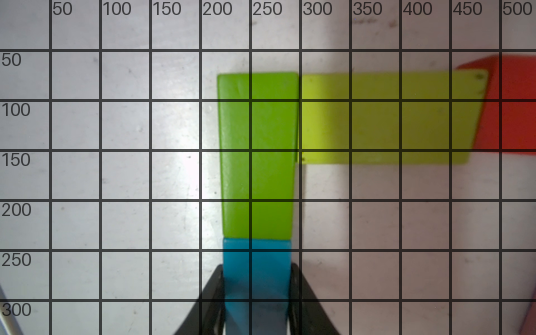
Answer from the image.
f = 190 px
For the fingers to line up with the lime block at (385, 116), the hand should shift 4 cm right.
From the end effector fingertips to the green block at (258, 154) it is 6 cm.
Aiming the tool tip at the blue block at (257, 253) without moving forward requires 0 cm left and 2 cm up.
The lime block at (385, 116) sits 7 cm from the camera.
